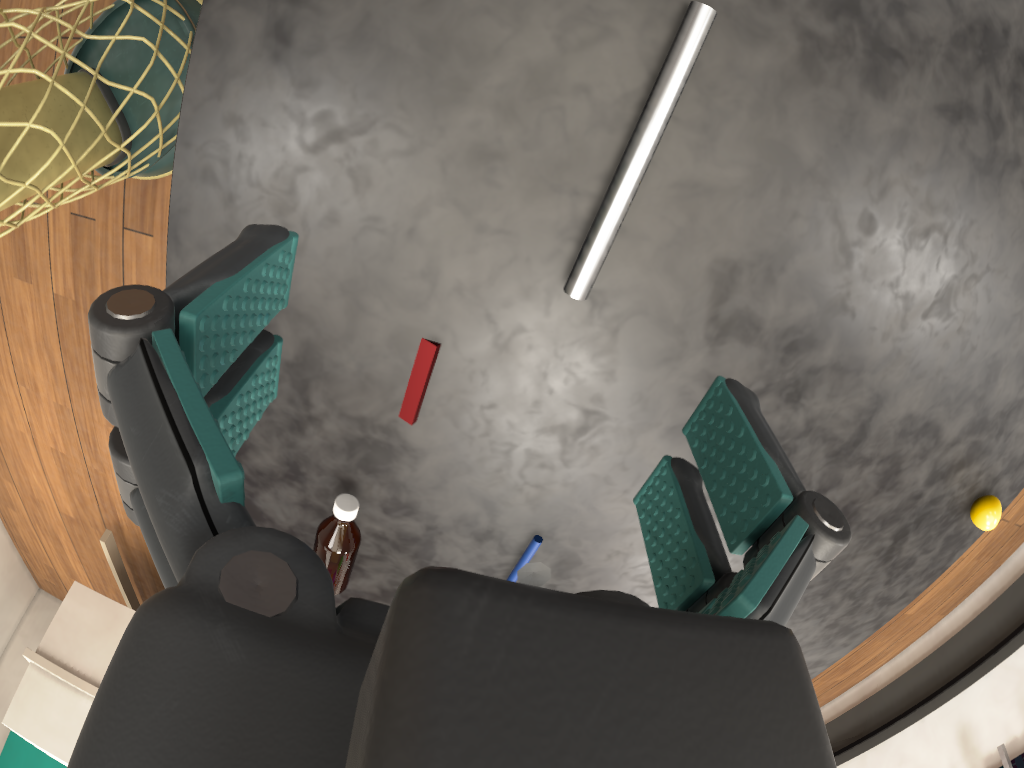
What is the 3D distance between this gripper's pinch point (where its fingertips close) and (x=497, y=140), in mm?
270

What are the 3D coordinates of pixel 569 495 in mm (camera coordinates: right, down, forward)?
(60, 117, 534)

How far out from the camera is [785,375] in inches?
17.57

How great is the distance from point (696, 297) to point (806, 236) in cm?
11.1

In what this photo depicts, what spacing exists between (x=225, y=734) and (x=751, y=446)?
11.2 centimetres

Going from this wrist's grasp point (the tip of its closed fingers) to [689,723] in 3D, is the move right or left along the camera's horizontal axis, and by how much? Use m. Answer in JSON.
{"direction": "right", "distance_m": 0.016}

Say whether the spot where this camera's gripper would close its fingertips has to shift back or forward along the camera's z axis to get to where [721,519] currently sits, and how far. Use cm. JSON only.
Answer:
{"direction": "back", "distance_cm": 2.3}

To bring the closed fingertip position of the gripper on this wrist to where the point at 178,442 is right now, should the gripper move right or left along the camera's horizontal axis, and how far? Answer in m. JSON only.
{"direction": "left", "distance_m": 0.036}

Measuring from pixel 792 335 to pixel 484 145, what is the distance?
1.025ft

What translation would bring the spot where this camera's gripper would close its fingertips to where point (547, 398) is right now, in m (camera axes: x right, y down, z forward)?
(0.038, 0.013, 0.330)

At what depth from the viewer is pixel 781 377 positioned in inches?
17.62

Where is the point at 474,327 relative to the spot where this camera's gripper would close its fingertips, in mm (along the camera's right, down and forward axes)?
(-25, -47, 291)

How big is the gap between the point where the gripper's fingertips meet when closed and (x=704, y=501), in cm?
6.9

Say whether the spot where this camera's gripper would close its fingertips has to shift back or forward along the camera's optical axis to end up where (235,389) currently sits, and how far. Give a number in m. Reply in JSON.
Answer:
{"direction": "back", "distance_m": 0.029}

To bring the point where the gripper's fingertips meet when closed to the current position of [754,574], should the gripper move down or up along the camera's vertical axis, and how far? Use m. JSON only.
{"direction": "down", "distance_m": 0.030}

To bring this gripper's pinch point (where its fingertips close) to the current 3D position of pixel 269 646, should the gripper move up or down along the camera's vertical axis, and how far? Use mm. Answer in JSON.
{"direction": "down", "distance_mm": 23}

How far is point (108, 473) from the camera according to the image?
79.88 inches

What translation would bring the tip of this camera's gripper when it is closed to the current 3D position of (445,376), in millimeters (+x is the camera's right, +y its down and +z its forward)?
(-53, -7, 319)

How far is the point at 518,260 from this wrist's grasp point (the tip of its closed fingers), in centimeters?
27.5

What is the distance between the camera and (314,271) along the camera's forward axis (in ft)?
1.31
